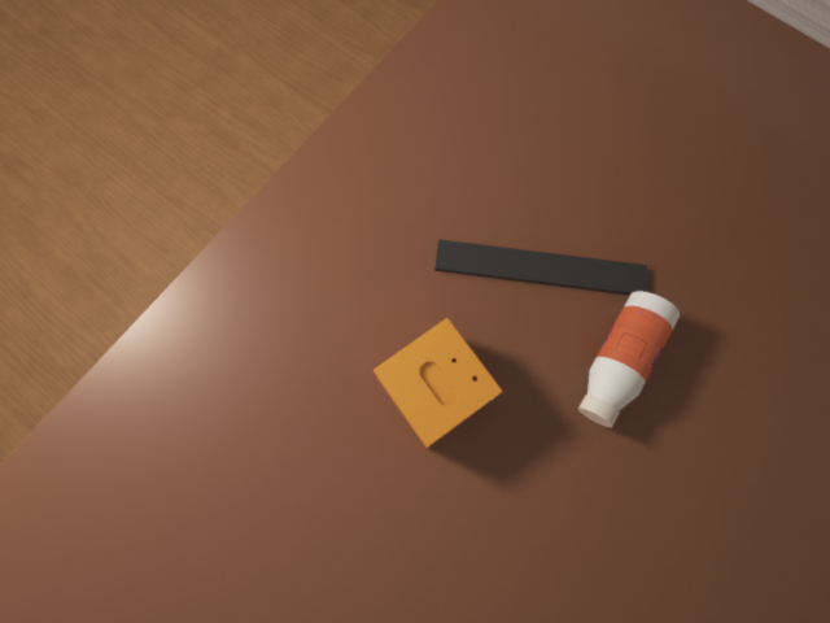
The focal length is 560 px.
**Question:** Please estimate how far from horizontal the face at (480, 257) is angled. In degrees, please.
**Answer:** 0

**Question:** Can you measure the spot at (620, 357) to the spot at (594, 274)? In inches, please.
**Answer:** 4

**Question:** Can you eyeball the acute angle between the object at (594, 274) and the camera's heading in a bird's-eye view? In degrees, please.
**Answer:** 81

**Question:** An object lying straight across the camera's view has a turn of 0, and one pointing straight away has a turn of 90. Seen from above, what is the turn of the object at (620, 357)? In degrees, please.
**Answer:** 58

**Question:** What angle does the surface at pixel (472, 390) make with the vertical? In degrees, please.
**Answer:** 90

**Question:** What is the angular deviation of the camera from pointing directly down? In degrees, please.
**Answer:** 15

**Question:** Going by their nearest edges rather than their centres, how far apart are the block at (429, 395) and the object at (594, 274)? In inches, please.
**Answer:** 2

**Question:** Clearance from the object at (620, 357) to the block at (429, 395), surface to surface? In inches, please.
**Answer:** 3

